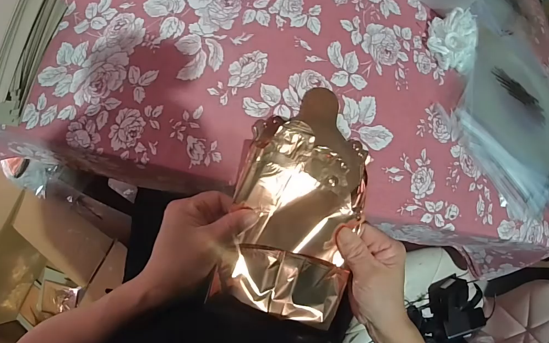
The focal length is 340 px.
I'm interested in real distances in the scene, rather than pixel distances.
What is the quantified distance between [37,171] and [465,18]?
2.710 feet

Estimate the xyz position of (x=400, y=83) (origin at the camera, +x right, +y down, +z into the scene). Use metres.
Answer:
(0.154, -0.102, 0.377)

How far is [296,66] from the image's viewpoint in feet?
1.183

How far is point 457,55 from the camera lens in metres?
0.385

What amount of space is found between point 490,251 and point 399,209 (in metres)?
0.367

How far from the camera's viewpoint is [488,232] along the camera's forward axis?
361 millimetres

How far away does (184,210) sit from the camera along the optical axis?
294mm

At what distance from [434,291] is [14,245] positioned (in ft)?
3.622

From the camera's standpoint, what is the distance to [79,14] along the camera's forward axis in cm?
32.9

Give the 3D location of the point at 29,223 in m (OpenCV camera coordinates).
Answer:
(-0.621, 0.146, 0.699)

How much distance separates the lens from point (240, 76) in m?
0.347

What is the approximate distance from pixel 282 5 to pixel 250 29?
2.21 inches

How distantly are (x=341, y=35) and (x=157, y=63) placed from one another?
21.8cm

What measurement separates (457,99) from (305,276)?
0.292 meters

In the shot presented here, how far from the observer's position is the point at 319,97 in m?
0.355

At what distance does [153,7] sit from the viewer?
0.347 meters

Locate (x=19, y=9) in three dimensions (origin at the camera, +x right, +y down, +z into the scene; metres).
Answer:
(-0.269, -0.176, 0.257)

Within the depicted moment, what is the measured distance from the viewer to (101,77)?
1.054ft
